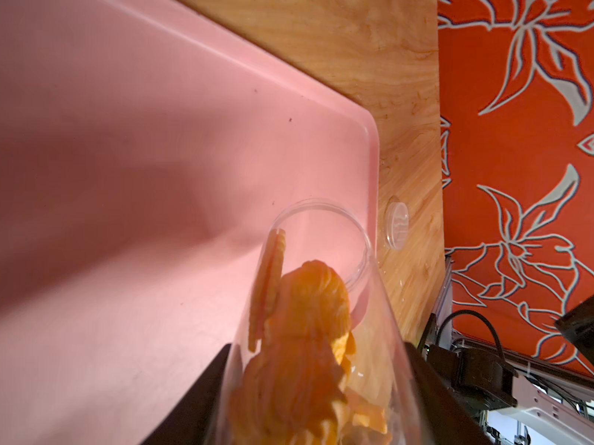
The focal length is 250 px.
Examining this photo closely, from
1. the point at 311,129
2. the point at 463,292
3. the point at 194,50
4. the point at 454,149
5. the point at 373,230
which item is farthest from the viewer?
the point at 463,292

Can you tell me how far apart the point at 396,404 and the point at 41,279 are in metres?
0.138

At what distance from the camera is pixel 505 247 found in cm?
61.4

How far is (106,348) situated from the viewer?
0.119 m

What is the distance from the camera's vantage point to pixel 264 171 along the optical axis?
0.577 feet

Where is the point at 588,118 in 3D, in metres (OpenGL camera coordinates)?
(0.562, 0.188, -0.432)

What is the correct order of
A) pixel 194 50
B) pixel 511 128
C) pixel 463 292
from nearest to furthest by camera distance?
pixel 194 50, pixel 511 128, pixel 463 292

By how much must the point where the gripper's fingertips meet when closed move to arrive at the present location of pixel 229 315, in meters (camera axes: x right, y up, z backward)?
(-0.050, -0.007, -0.067)

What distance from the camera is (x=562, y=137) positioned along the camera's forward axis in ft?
1.531

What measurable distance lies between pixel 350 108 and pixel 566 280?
716mm

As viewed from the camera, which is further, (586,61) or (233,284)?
(586,61)

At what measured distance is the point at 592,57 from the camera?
0.401 metres

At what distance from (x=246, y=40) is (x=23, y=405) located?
196 mm

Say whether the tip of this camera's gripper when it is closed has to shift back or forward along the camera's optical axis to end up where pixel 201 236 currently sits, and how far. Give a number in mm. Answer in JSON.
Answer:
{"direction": "forward", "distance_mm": 50}

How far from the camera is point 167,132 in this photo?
0.424 ft

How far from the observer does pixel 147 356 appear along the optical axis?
0.132 m

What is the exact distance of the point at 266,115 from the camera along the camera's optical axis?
0.173 meters

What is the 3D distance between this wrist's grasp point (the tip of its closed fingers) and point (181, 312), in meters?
0.083

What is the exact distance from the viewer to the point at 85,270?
112mm

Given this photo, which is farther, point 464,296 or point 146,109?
point 464,296

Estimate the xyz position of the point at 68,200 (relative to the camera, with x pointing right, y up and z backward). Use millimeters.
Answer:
(-90, 8, -106)

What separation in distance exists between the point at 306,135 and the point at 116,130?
0.129 m

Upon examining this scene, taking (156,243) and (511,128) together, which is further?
(511,128)

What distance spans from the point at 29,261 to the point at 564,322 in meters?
0.424

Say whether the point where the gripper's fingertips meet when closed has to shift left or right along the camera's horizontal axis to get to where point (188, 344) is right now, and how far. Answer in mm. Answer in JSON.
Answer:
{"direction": "left", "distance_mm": 67}

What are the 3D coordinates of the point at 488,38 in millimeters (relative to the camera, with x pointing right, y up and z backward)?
(401, 362, -482)

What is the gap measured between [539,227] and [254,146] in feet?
2.355
